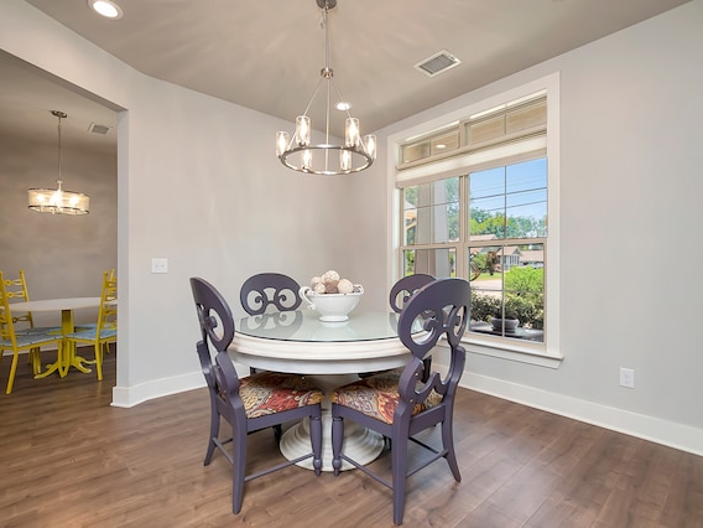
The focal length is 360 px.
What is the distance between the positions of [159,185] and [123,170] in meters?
0.27

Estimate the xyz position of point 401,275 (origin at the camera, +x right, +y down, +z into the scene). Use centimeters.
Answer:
(55, 13, 395)

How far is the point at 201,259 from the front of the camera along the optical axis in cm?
324

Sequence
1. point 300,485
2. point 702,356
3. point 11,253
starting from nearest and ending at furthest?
point 300,485 < point 702,356 < point 11,253

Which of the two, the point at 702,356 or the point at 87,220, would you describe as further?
the point at 87,220

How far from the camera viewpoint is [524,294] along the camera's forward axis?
299 cm

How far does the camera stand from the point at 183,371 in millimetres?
3127

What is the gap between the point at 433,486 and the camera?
175cm

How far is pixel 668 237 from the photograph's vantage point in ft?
7.32

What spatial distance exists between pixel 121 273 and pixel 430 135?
10.2 ft

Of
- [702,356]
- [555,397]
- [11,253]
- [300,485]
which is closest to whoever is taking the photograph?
[300,485]

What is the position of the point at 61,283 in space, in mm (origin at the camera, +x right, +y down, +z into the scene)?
(-3951, 261, 4775)

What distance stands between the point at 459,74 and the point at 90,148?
15.6 feet

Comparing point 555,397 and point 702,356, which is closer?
point 702,356

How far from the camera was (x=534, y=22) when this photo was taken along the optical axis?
2.29 meters

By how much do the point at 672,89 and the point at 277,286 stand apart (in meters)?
2.91

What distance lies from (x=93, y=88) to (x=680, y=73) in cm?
382

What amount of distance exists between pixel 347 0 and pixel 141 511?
9.14ft

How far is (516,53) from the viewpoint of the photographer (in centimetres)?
264

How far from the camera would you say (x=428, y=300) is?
57.0 inches

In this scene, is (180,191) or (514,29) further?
(180,191)

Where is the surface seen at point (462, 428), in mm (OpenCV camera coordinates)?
(737, 1095, 2401)

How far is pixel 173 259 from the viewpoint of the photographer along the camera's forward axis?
10.1 feet
